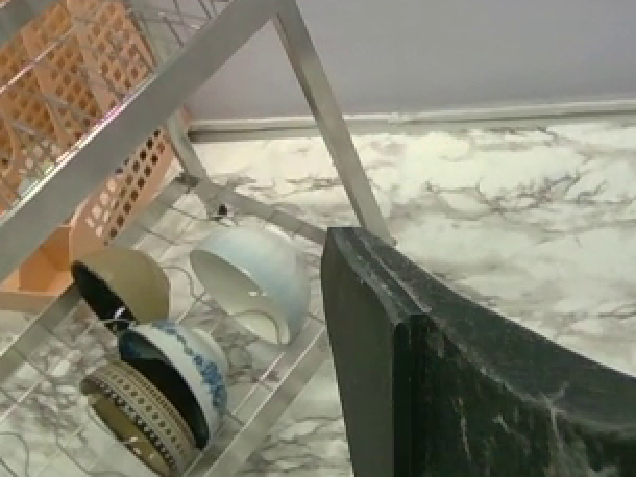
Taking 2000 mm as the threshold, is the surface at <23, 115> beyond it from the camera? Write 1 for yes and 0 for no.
0
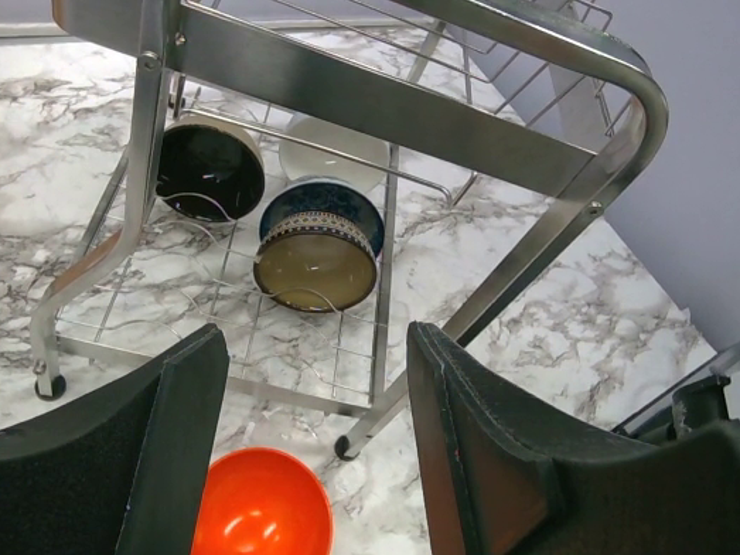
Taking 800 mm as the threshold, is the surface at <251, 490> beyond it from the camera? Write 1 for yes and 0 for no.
0
